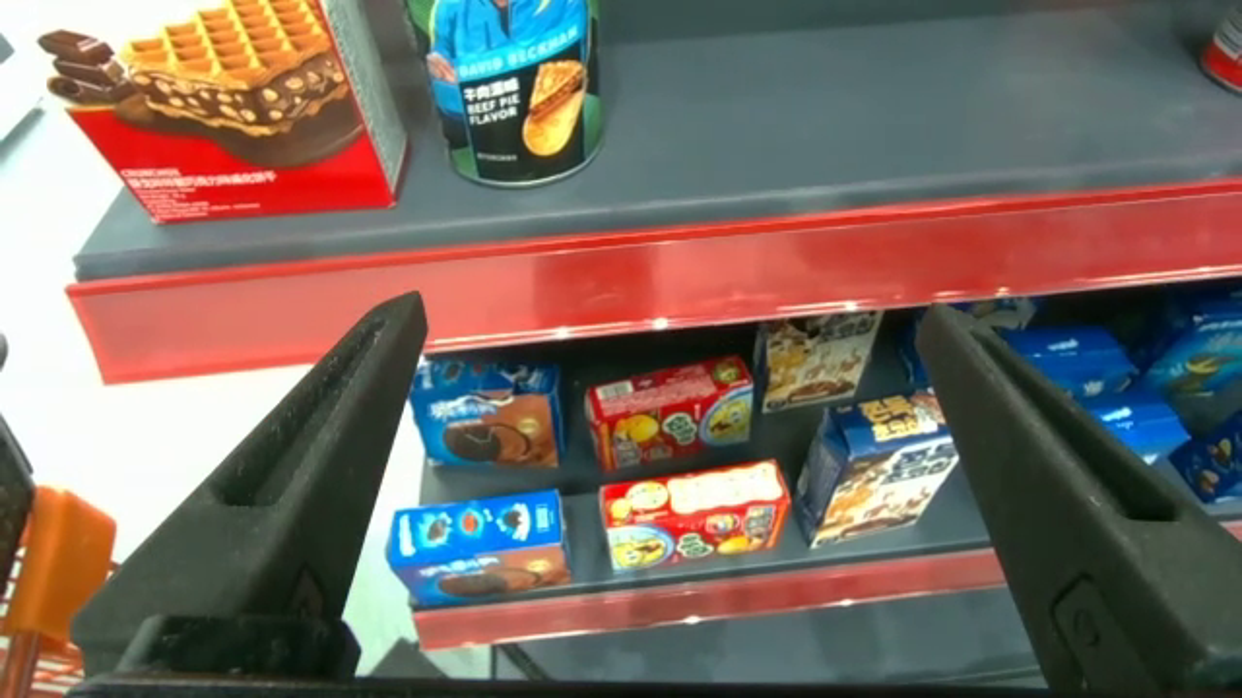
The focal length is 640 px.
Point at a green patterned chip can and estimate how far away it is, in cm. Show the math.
Pixel: (509, 88)
Endpoints: (436, 95), (595, 89)
Size in pixels = sqrt((595 - 436)**2 + (95 - 89)**2) = 159 px
Actual size ~ 5.9 cm
Distance from the camera = focal length * actual size / size in pixels = 640 * 5.9 / 159 = 23.7 cm
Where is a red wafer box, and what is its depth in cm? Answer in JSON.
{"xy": [233, 97], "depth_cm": 21.0}
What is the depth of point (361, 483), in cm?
9.8
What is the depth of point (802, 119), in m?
0.276
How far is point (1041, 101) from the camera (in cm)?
28.0
